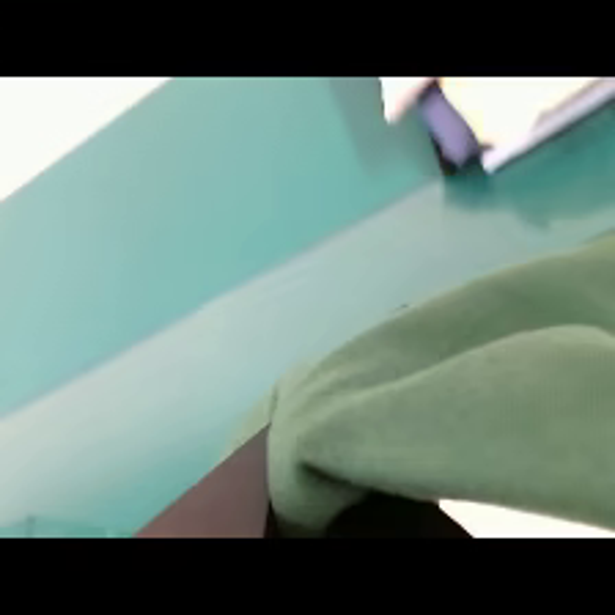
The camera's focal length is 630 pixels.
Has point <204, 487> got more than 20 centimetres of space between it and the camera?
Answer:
No
